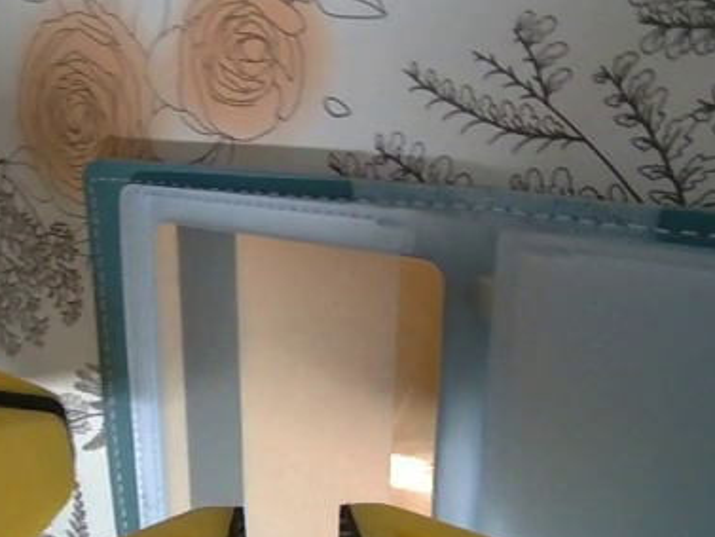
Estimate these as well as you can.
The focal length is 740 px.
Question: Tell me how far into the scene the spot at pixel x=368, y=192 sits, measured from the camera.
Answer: Depth: 11.2cm.

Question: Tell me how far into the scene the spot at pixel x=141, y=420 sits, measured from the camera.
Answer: Depth: 14.5cm.

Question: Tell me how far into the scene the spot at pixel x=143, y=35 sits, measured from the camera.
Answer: Depth: 13.1cm.

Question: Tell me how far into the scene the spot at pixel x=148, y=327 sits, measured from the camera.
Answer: Depth: 13.7cm.

